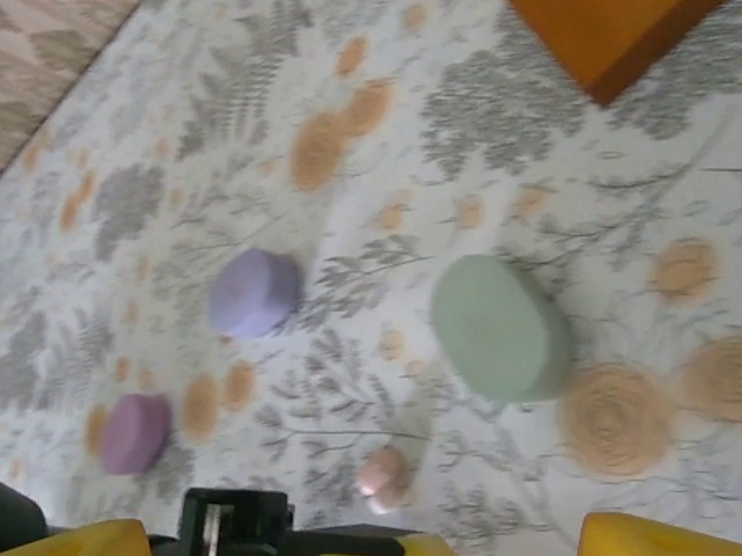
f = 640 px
In a left-to-right scan of the image, is the lilac case seen at column 256, row 294 met before or after the midpoint?
before
To centre the mint case seen at column 499, row 326 in a zoomed-in view, which direction should the image itself be dragged, left or right?
left
Which way should the gripper drift, right or left, to steer clear of the mint case seen at column 499, row 326?
left
